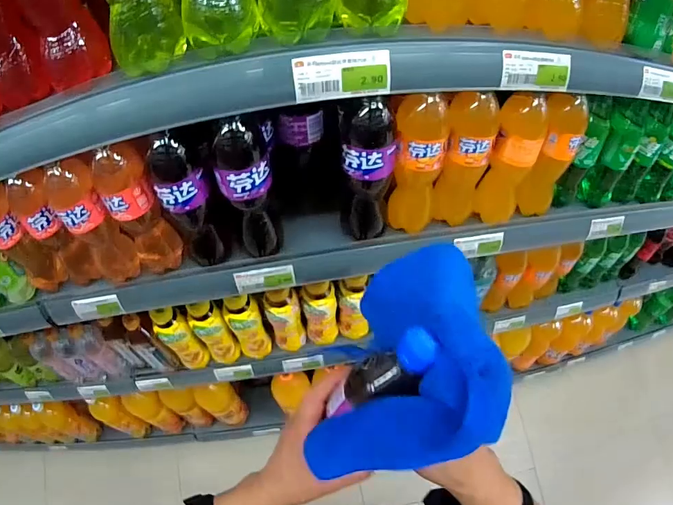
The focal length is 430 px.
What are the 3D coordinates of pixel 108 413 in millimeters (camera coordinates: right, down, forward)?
(-609, 420, 955)

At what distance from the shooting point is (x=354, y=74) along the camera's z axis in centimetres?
33.3

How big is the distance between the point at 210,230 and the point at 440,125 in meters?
0.299

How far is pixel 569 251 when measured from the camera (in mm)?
750

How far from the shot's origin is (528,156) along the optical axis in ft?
1.568

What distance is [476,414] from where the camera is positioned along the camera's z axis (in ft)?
0.782

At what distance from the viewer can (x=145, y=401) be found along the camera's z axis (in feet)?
3.096

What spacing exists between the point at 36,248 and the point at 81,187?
17.2 cm

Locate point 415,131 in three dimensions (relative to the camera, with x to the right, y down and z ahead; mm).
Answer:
(85, -130, 439)

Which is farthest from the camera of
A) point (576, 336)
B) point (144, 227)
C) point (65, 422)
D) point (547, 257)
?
point (576, 336)

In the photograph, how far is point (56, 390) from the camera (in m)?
0.809

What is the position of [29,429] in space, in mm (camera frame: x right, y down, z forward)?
(-905, 501, 930)

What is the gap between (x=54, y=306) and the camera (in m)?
0.537

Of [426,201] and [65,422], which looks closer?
[426,201]

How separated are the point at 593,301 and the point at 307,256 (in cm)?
81.6

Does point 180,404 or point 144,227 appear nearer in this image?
point 144,227

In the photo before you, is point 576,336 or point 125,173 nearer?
point 125,173

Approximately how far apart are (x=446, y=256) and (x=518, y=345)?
0.869 meters

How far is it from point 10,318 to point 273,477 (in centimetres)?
50.9

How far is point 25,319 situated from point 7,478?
1.141 m

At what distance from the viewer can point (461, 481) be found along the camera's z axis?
274 mm

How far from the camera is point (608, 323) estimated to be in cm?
104.1

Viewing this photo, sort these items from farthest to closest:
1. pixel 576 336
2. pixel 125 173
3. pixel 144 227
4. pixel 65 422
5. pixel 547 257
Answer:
pixel 576 336 → pixel 65 422 → pixel 547 257 → pixel 144 227 → pixel 125 173
